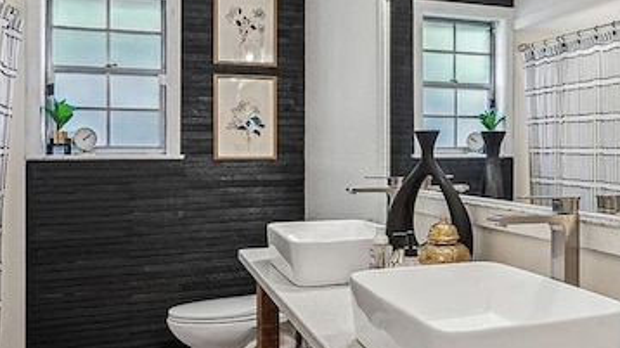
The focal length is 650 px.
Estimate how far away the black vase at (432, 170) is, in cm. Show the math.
Edges: (414, 132), (414, 249)
Physical size ~ 35.7 cm
Size in the image = 249 - 132 = 117 px
Distance from the camera = focal length * physical size / size in the image = 650 * 35.7 / 117 = 198.3 cm
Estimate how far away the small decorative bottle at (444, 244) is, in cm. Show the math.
Edges: (417, 254), (471, 254)
Physical size ~ 14.0 cm
Size in the image = 471 - 417 = 54 px
Distance from the camera = focal length * physical size / size in the image = 650 * 14.0 / 54 = 168.5 cm
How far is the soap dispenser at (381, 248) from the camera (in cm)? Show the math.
Edges: (381, 233), (380, 268)
Physical size ~ 10.6 cm
Size in the image = sqrt((381 - 380)**2 + (268 - 233)**2) = 35 px
Distance from the camera = focal length * physical size / size in the image = 650 * 10.6 / 35 = 196.9 cm
